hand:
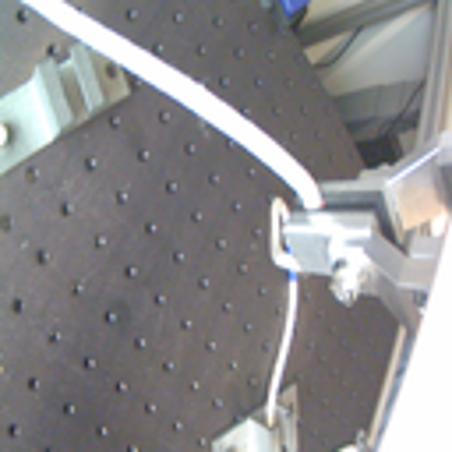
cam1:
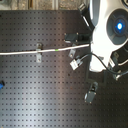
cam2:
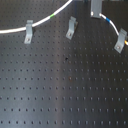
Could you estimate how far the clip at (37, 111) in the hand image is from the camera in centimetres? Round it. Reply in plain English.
In camera coordinates, the clip at (37, 111) in the hand image has a depth of 19 cm.
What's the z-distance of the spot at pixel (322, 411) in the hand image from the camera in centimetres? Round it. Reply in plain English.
Seen from the camera, the spot at pixel (322, 411) in the hand image lies at a depth of 35 cm.
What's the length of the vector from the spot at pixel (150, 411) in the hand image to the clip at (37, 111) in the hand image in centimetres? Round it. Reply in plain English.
Taking depth into account, the spot at pixel (150, 411) in the hand image and the clip at (37, 111) in the hand image are 16 cm apart.
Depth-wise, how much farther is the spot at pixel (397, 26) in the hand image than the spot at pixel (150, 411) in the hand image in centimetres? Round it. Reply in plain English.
The extra depth of the spot at pixel (397, 26) in the hand image over the spot at pixel (150, 411) in the hand image is 46 cm.
